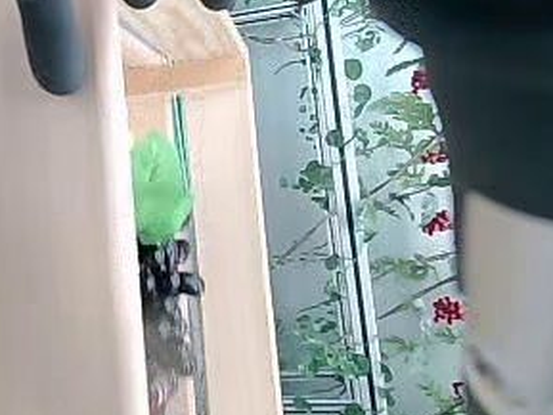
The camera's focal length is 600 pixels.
In three-dimensional space, how far apart are the point at 67,188 and the point at 100,314? Give it in cm.
3.4 centimeters

Which of the point at 534,255 or the point at 222,261 is the shorter distance from the camera?
the point at 534,255

Distance from camera to the point at 100,314: does it exceed 10 centimeters? (yes/no)
yes

Give me the depth of the point at 222,293. Give it in cm.
43.7 centimeters

